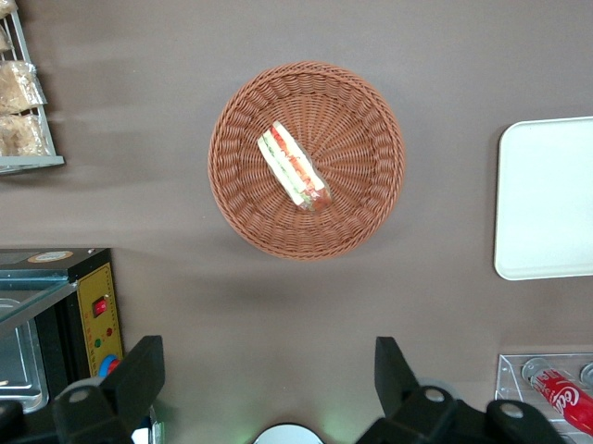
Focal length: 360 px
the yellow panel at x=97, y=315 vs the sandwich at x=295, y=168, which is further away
yellow panel

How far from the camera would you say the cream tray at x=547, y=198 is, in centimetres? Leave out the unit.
59.6

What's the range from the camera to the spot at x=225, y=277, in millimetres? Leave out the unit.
635

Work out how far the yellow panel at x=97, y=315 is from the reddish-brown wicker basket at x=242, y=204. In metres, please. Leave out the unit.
0.298

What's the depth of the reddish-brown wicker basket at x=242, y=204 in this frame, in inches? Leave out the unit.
22.9

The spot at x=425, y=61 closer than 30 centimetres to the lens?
No.

